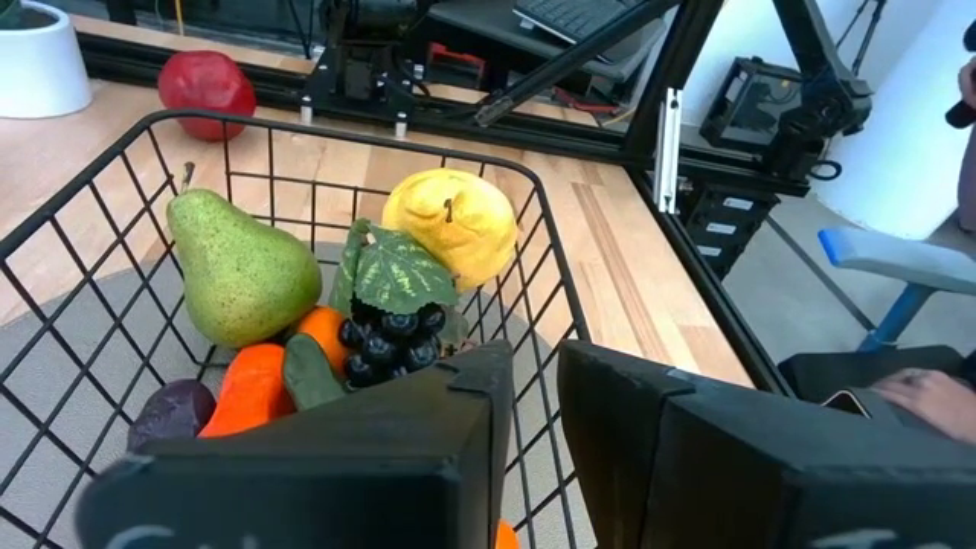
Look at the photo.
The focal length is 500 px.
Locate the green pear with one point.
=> (229,267)
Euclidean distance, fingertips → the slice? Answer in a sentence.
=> No slice in view, so I can't say.
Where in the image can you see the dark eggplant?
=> (168,415)
